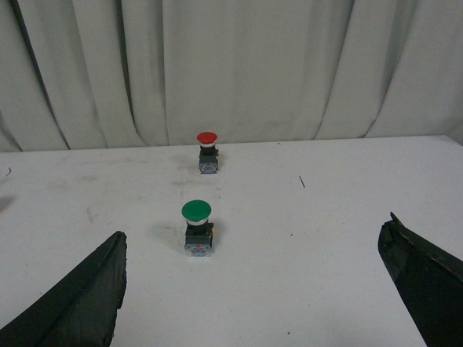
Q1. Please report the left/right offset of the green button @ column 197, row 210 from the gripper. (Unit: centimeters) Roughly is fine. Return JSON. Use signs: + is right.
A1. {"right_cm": -3}

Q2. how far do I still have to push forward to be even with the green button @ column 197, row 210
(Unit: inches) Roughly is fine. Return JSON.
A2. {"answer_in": 9}

